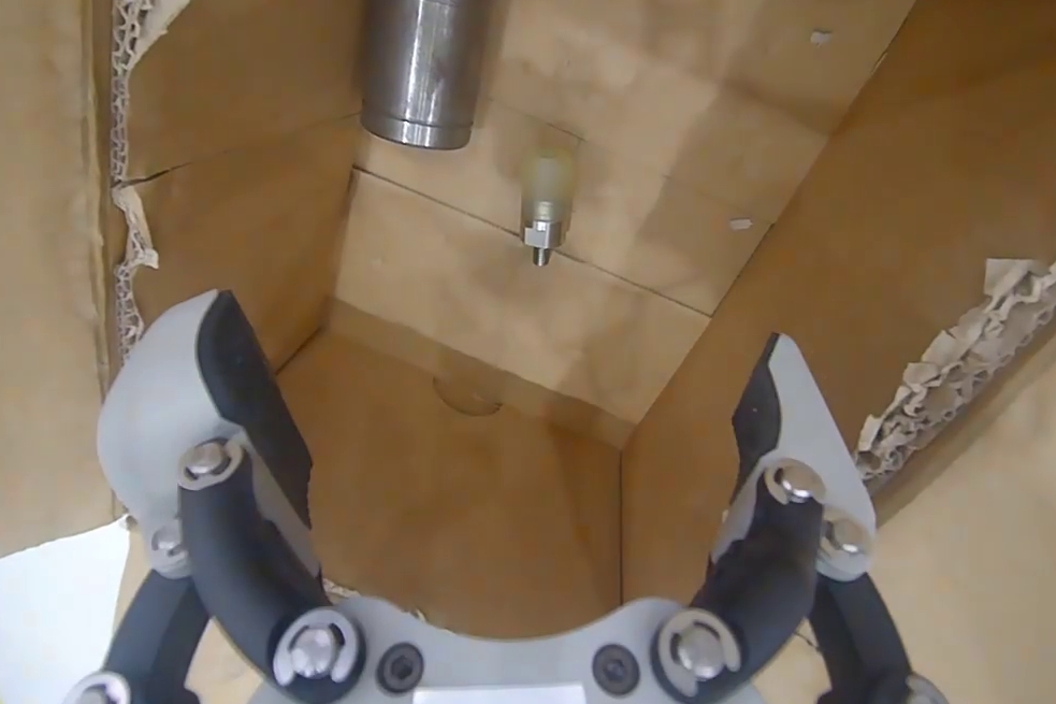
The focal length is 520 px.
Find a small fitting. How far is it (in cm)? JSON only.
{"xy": [547, 196], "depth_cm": 25.9}
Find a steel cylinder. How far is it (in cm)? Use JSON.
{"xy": [427, 48], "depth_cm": 20.6}
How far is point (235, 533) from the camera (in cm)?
7.2
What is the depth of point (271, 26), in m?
0.17
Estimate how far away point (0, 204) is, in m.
0.12
